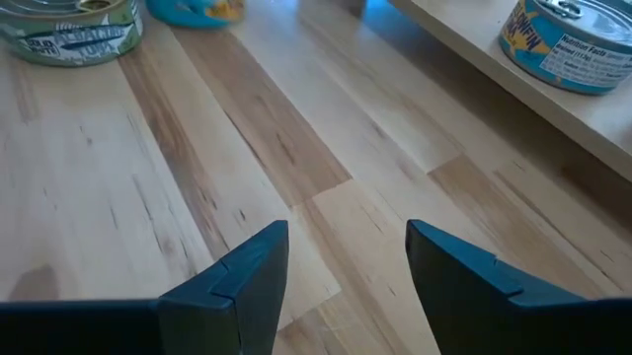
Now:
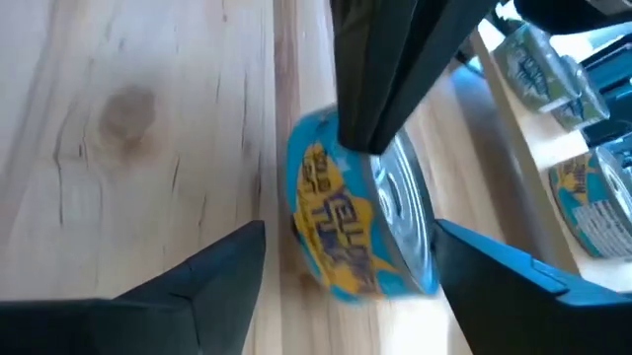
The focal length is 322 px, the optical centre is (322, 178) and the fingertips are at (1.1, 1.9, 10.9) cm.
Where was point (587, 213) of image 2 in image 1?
[556, 60]
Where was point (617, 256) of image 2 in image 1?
[622, 78]
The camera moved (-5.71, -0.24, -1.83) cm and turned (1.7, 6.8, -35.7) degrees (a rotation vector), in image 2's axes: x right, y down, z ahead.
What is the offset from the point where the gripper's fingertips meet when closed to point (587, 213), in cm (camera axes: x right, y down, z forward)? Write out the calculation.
In image 1: (556, 60)
Lens distortion: small
With the camera's turn undone = (556, 60) rotated by (-1.7, -6.8, 35.7) degrees = (522, 213)
Shift in x = 522 - 587 = -65 px
Pixels from centre = 522 - 322 = 200 px
Depth = (focal length * move right - pixels from centre * move ahead) / shift = (322 * (-5.71) - 200 * (-1.83)) / (-65) = (-1838.62 - (-366)) / (-65) = -1472.62 / (-65) = 22.7 cm
Right of the camera: about 18.9 cm
Down from the camera: about 2.5 cm
Offset = (right, down, depth) - fingertips = (18.9, 2.5, 22.7) - (1.1, 1.9, 10.9) = (17.8, 0.6, 11.8) cm
Is that point where the fingertips would close? no
